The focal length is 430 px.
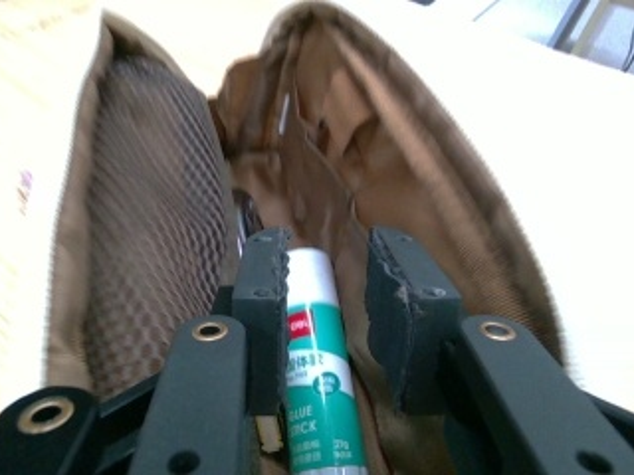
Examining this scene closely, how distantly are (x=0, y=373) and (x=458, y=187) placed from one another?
18.5 centimetres

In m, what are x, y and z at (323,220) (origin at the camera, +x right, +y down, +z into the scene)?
(0.003, -0.007, 0.181)

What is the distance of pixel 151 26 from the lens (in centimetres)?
35.1

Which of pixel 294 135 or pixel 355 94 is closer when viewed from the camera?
pixel 355 94

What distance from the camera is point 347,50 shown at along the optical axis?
143 mm

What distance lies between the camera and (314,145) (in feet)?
0.57

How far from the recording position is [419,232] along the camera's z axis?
98 mm

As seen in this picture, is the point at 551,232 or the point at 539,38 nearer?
the point at 551,232

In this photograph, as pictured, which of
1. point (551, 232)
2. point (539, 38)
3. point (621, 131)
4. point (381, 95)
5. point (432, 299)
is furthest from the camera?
point (539, 38)

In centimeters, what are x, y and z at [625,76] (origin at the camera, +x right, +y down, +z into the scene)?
(23.6, -12.4, 34.2)

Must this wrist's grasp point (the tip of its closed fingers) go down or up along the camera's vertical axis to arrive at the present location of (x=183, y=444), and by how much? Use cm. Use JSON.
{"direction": "down", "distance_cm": 1.6}

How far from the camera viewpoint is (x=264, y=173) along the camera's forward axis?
0.746 ft

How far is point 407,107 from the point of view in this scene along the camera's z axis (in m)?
0.12

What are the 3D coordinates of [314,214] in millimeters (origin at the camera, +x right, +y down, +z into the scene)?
(-2, -10, 189)

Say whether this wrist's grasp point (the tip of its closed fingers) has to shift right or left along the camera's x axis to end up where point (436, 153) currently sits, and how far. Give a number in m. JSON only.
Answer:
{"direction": "right", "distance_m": 0.028}

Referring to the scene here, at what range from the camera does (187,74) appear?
309 mm

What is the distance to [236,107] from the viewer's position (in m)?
0.21

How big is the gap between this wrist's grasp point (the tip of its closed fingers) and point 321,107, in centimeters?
7.7

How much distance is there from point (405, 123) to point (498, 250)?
44mm

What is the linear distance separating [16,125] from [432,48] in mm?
310

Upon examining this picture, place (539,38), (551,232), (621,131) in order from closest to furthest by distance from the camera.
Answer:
(551,232) → (621,131) → (539,38)

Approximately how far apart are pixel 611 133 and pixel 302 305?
257mm

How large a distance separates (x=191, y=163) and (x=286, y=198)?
8.4 centimetres

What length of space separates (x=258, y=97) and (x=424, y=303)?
0.16 meters

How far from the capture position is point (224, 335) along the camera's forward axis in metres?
0.07

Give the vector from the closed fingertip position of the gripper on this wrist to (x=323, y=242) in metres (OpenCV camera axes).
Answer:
(0.001, -0.006, 0.073)

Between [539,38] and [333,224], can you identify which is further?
[539,38]
